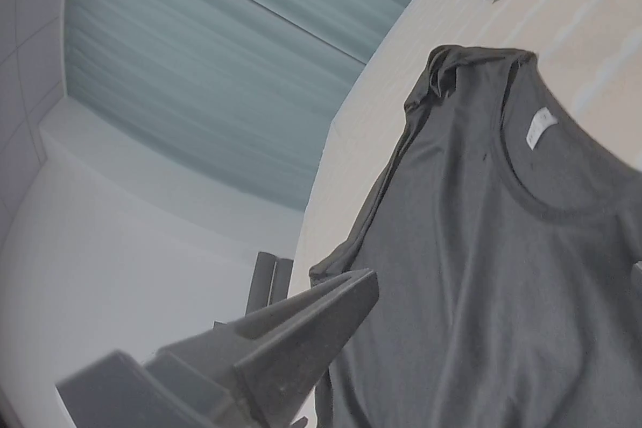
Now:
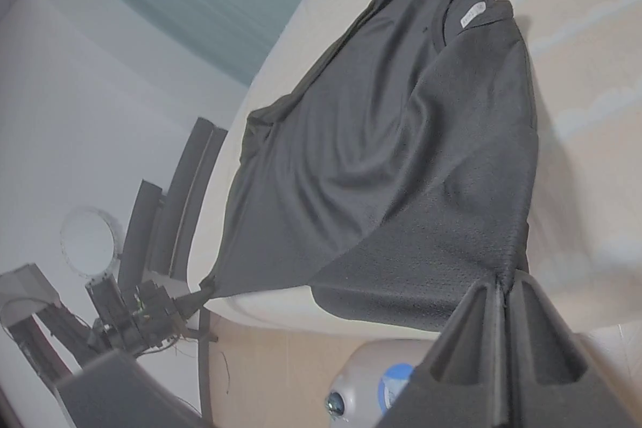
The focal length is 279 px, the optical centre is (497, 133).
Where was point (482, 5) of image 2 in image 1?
[547, 114]
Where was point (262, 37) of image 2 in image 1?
[301, 164]
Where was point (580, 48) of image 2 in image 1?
out of view
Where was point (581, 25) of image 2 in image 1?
out of view
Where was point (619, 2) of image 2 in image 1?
out of view
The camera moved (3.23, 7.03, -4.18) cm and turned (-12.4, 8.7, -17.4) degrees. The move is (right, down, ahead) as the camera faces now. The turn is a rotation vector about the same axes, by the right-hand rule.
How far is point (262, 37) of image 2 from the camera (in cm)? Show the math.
Same point in image 1: (301, 164)
Lens distortion: too large to triangulate
Depth by eye ~ 163.3 cm
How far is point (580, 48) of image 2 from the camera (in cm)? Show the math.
Same point in image 1: out of view, so can't triangulate
Depth by eye ~ 18.2 cm
